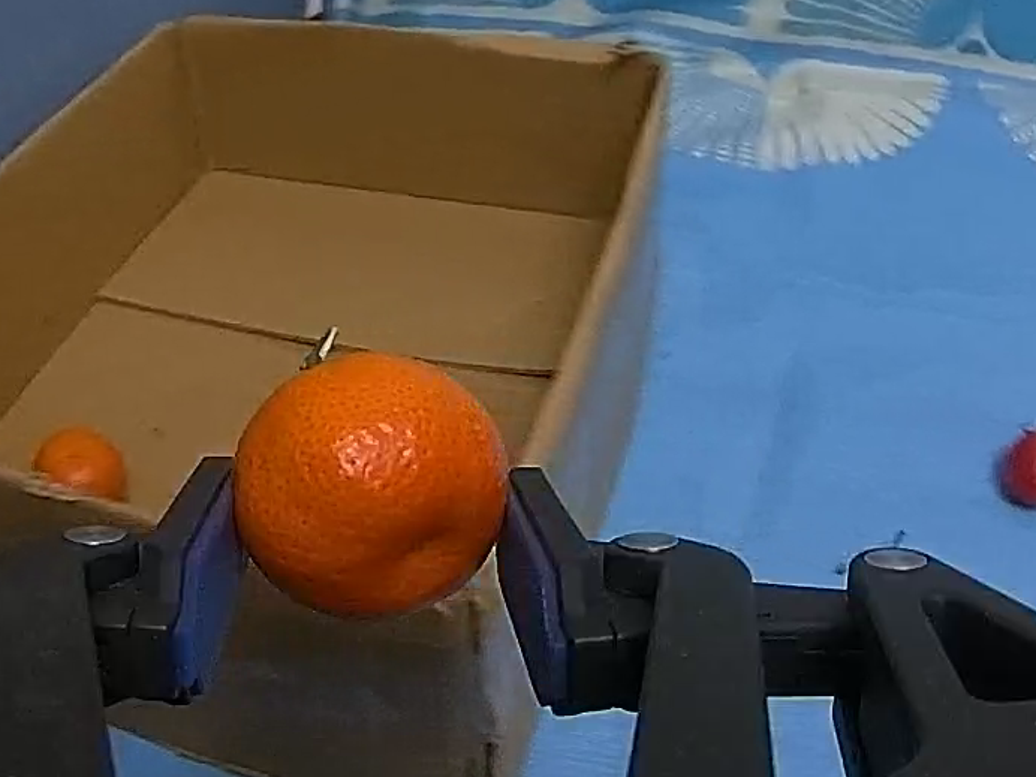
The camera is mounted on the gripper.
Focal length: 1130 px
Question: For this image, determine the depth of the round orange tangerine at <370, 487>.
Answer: 124 millimetres

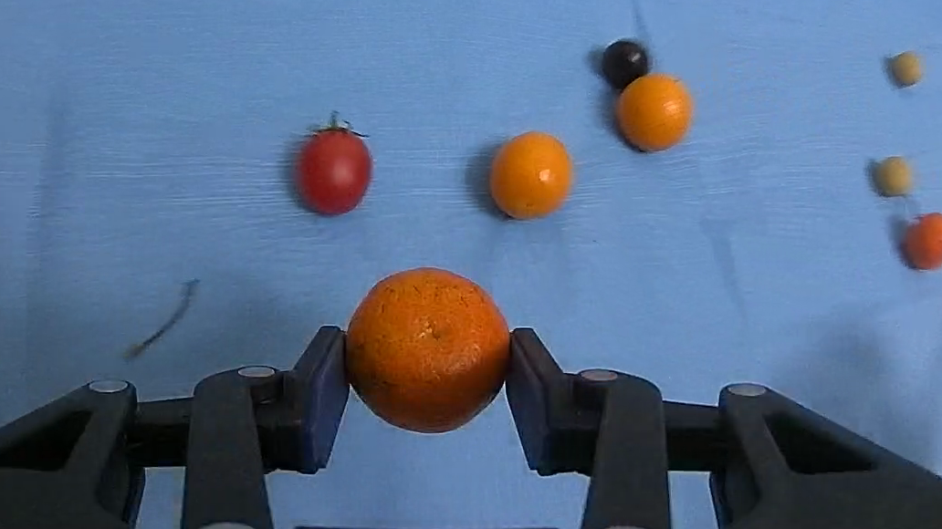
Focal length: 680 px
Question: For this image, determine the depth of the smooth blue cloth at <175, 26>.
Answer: 298 millimetres

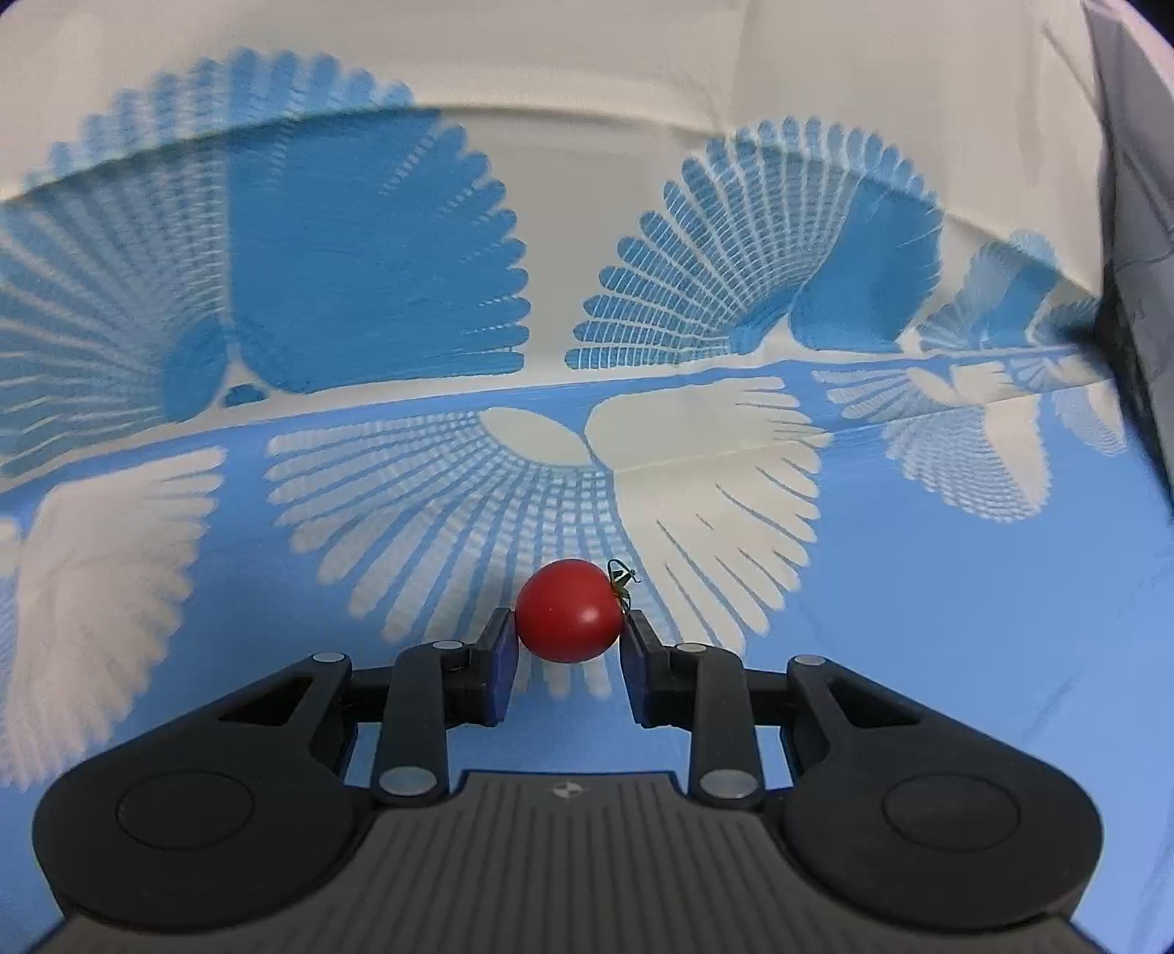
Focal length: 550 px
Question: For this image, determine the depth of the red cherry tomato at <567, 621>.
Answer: 136 millimetres

